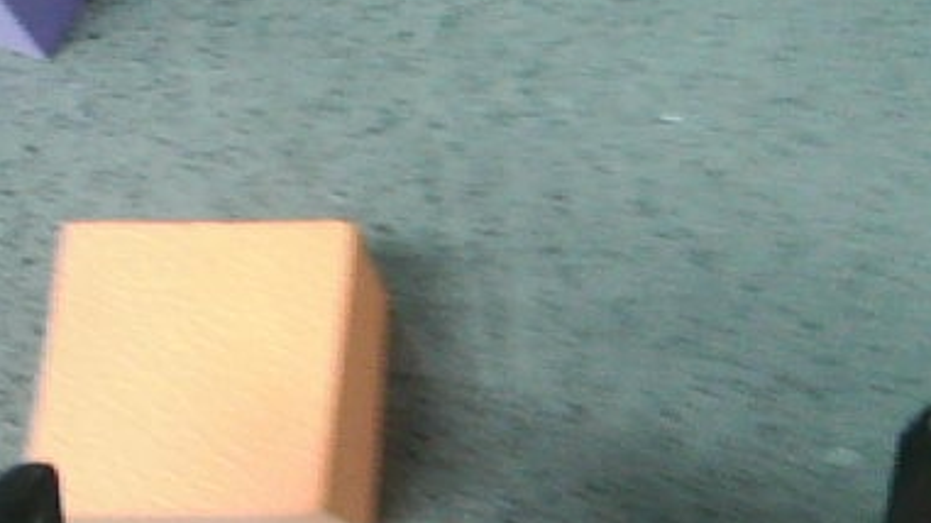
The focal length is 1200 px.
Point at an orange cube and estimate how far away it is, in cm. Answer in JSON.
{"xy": [208, 372], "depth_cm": 23.6}
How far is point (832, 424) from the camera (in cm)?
28.7
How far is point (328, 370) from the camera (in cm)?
23.5
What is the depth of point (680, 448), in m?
0.287
